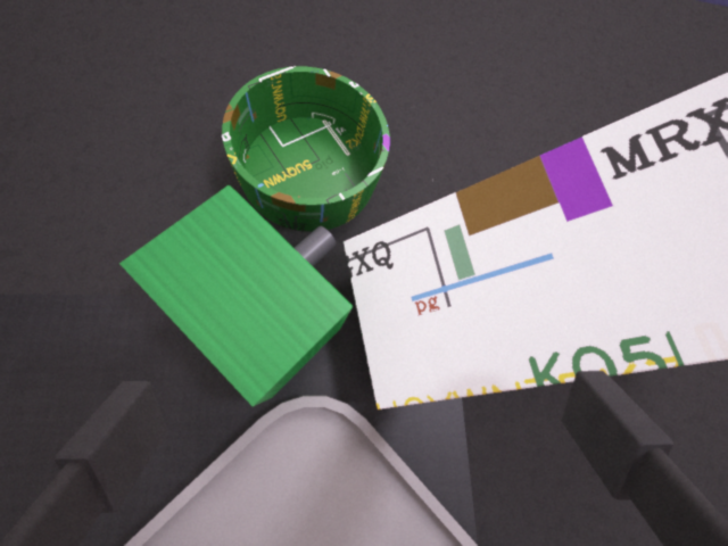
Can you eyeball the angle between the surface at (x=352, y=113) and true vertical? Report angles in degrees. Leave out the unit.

2

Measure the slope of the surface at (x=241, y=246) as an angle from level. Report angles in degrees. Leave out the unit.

0

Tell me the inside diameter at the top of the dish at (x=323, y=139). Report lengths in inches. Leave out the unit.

3

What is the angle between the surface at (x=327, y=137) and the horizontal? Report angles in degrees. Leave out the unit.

0

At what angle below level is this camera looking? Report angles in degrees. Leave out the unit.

71

